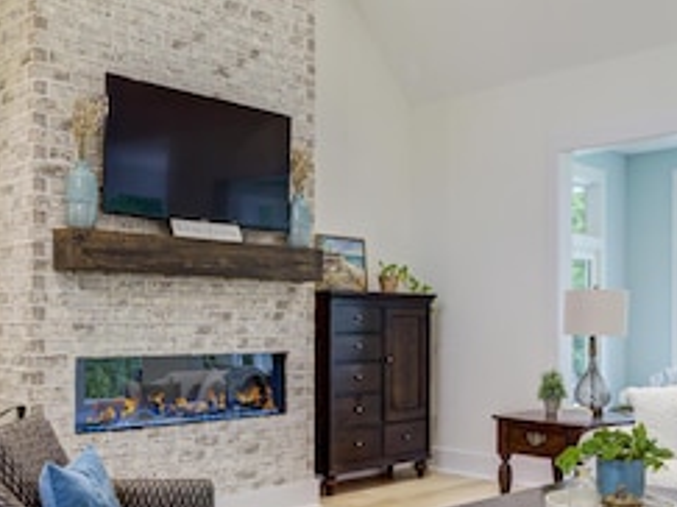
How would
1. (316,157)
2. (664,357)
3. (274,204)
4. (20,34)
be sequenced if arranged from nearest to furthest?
(20,34), (274,204), (316,157), (664,357)

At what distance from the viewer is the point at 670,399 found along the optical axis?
15.0 ft

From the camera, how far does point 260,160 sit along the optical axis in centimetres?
552

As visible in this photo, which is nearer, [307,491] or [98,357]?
[98,357]

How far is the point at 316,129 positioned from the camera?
21.7ft

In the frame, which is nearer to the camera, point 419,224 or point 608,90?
point 608,90

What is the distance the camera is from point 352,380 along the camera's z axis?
6184 mm

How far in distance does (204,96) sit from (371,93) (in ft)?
7.37

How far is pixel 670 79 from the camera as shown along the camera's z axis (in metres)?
5.87

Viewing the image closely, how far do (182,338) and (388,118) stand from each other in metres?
3.10

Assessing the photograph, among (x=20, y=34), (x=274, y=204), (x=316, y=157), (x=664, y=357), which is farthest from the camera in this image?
(x=664, y=357)

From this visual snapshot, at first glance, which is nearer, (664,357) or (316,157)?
(316,157)

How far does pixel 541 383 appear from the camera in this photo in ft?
19.1

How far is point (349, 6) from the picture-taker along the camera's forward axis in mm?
7102

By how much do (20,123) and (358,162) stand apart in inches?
117

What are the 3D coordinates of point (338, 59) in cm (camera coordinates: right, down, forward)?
(1, -146, 695)

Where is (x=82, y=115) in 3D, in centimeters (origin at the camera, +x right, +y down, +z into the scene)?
(-136, -71, 476)

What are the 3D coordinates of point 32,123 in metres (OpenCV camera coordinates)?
(-1.58, -0.65, 4.61)

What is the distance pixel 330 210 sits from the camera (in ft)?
22.1

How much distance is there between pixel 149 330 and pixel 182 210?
0.72 m

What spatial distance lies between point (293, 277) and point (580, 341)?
3074mm

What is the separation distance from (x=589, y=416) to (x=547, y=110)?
97.6 inches
